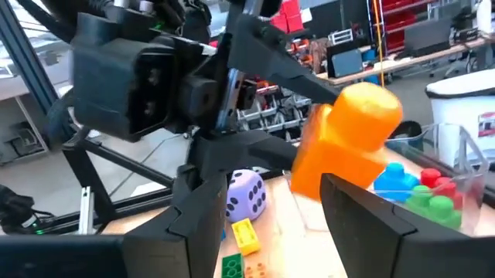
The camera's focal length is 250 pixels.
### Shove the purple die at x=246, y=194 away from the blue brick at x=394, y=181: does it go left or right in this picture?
Left

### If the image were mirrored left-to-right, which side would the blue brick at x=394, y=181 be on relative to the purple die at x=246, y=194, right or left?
Left

